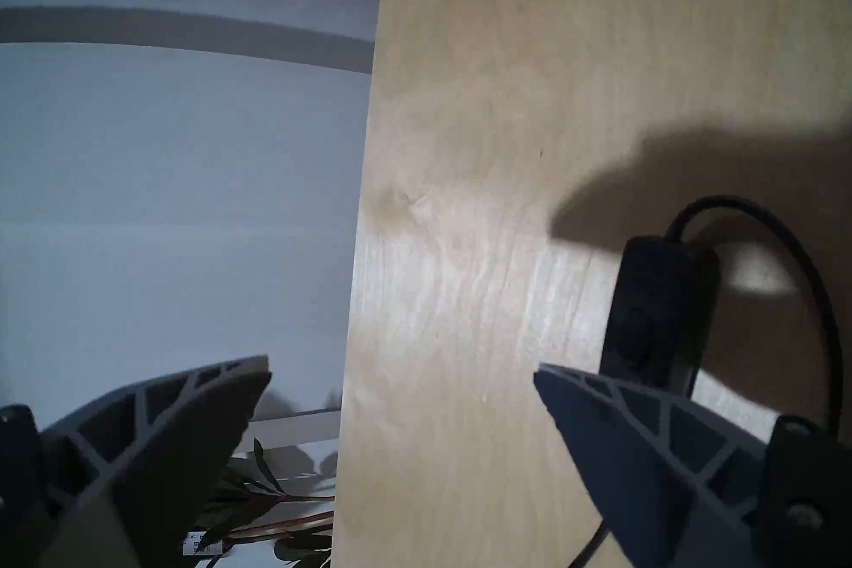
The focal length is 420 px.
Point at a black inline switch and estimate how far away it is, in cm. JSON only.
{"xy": [667, 280], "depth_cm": 10.6}
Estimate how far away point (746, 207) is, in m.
0.100
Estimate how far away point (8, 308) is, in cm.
116.7
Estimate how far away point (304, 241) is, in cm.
149.3
